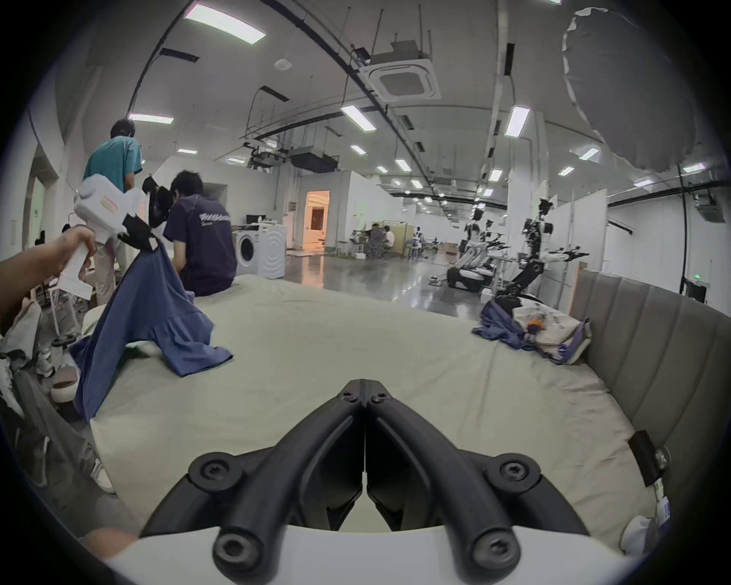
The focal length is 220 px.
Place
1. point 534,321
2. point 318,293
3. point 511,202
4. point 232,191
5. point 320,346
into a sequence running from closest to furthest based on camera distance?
point 320,346 → point 534,321 → point 318,293 → point 511,202 → point 232,191

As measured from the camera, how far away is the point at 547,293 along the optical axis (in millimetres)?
2803

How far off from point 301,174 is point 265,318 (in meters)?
8.437

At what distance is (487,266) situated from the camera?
14.298 feet

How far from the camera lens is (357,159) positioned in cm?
704.3

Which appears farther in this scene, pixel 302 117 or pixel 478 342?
pixel 302 117

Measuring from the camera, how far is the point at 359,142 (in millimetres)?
6497

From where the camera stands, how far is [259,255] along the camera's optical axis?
2.793 m

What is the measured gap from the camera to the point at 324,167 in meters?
6.781

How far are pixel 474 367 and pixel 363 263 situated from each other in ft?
18.214

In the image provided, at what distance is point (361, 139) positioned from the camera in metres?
6.319

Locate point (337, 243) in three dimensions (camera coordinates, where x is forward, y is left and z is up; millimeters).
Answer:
(7261, 936, 1679)

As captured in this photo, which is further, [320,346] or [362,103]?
[362,103]

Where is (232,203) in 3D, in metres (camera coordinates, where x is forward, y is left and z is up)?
(6.042, 4.466, 3.003)

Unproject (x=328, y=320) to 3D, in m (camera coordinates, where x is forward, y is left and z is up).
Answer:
(0.785, 0.135, -0.101)

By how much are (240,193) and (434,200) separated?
680.3 cm

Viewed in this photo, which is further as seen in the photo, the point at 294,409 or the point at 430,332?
the point at 430,332

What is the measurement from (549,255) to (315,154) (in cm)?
687.9

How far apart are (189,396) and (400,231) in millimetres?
7399

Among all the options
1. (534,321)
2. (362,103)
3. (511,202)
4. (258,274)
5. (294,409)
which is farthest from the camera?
(511,202)

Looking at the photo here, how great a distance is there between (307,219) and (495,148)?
22.781ft

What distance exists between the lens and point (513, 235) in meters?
4.675

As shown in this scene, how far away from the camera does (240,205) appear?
6.280 m
